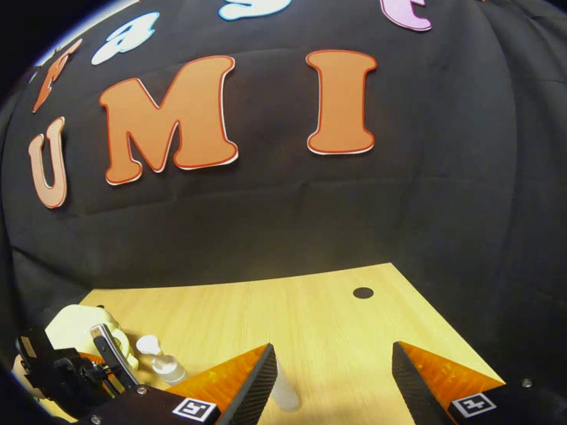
Of pixel (244, 244) and pixel (317, 146), the more remote from the camera is pixel (244, 244).
Seen from the camera, pixel (401, 112) lies at a depth of 52.2 centimetres.
A straight line from pixel (354, 273) to pixel (432, 241) would be 28.4 centimetres long.
Pixel (277, 264) sits 68.1 centimetres from the camera.
Pixel (132, 255) has a depth from the camera of 63.1 centimetres.
The z-distance from the camera to pixel (354, 273) is 68.2 centimetres.
The distance between the lens and pixel (432, 241) is 68.2 centimetres.
